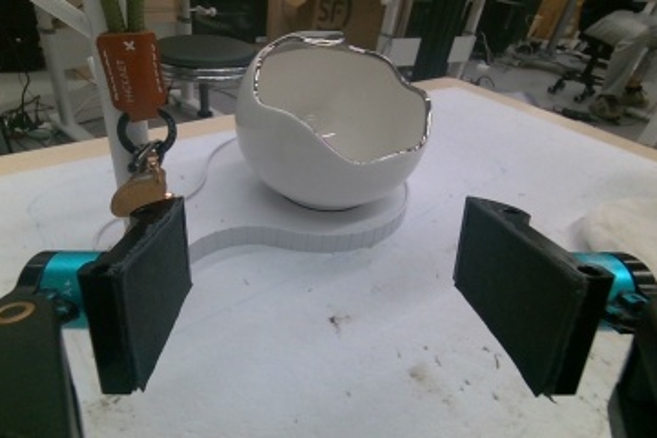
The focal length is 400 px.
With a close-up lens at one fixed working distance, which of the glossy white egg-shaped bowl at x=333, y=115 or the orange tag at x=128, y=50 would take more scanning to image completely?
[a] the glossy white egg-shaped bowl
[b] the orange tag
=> [a] the glossy white egg-shaped bowl
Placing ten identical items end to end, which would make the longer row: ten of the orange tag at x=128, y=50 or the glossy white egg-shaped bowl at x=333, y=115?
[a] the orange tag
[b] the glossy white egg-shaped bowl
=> [b] the glossy white egg-shaped bowl
